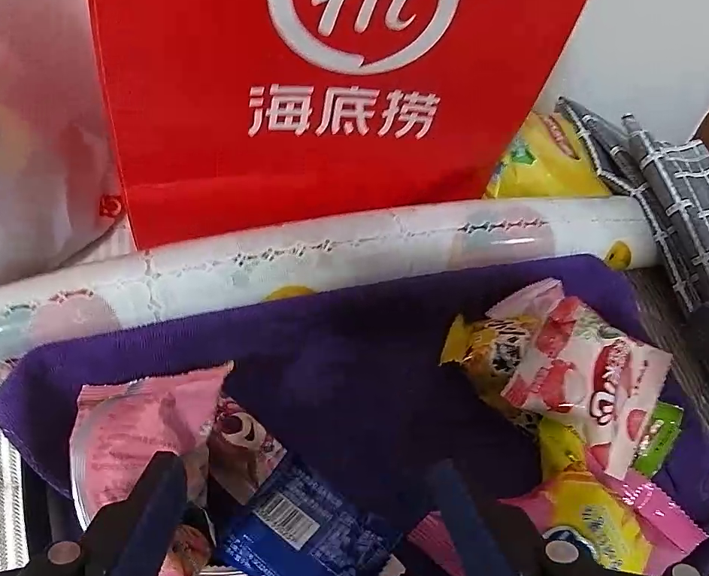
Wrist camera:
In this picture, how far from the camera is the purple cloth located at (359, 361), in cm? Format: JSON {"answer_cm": 22.1}
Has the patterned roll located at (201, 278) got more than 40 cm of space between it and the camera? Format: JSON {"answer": false}
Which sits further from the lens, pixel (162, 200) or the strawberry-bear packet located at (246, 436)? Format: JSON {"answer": "pixel (162, 200)"}
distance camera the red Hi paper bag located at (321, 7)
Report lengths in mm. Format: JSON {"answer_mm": 169}
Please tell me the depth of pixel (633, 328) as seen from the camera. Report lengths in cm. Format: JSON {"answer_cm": 25.9}
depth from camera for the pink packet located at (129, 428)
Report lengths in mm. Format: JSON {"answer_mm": 126}
